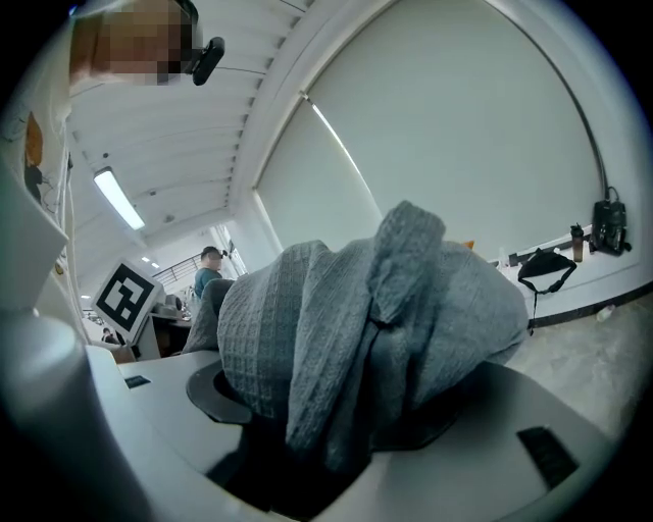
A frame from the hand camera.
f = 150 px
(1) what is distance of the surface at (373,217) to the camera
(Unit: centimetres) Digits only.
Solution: 133
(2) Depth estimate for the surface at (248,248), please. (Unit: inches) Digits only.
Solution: 116
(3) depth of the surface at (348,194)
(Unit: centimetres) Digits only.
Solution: 138
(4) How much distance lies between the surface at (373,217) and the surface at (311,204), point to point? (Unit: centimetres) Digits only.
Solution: 75
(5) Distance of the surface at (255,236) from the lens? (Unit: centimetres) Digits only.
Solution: 255
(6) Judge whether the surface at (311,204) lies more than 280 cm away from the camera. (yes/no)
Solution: No
